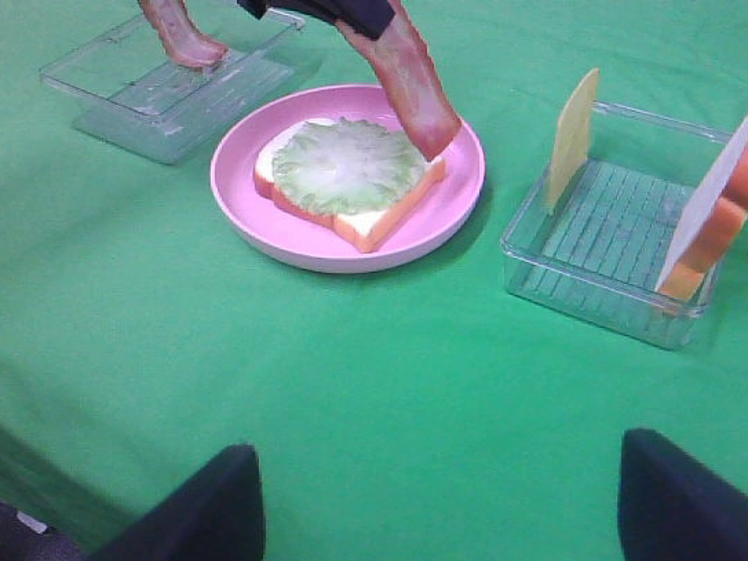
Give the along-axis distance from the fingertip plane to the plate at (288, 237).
38.4 cm
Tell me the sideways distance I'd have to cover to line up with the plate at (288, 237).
left by 9.6 cm
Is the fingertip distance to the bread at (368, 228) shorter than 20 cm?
no
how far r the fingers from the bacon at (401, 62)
36.6 cm
